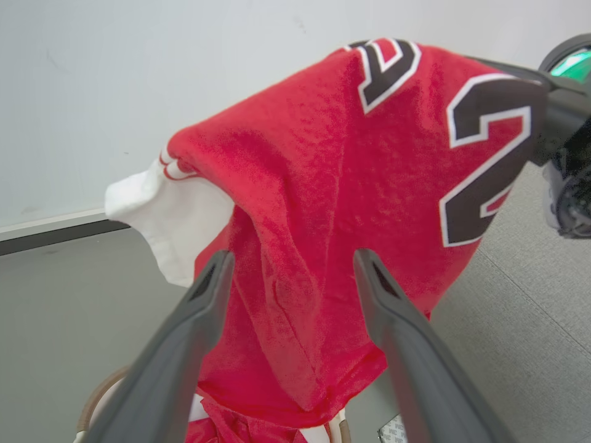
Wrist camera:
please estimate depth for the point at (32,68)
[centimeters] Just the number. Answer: 43.7
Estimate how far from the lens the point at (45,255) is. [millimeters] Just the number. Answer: 620
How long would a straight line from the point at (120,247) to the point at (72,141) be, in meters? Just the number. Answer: 0.251
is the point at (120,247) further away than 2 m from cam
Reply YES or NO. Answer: NO.
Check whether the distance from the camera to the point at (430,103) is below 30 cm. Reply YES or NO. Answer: YES.
